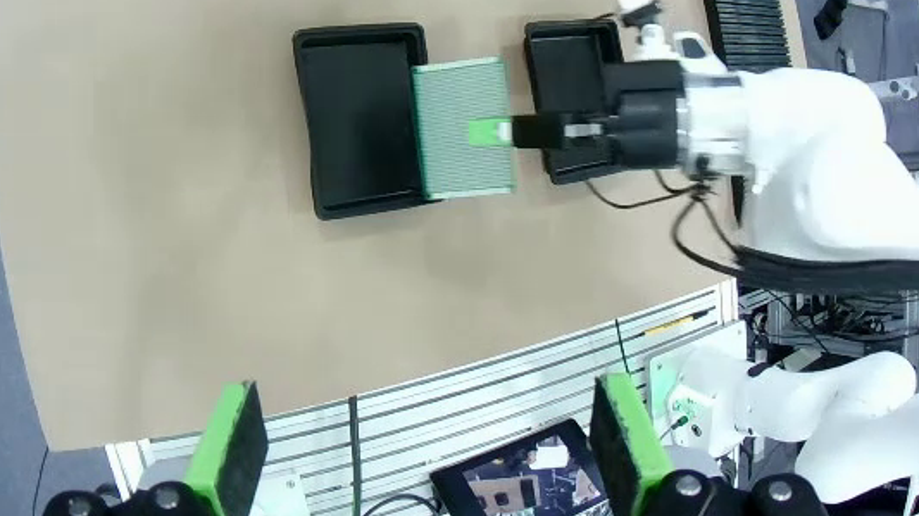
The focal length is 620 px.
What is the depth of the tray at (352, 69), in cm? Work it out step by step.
Physical size: about 19.0 cm
Edge pixels: (357, 26), (380, 211)
Size in the image = sqrt((380 - 357)^2 + (211 - 26)^2) = 186 px
Depth = focal length * physical size / size in the image = 620 * 19.0 / 186 = 63.3 cm
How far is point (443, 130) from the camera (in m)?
0.551
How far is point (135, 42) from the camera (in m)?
0.553
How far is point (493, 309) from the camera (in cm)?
70.1
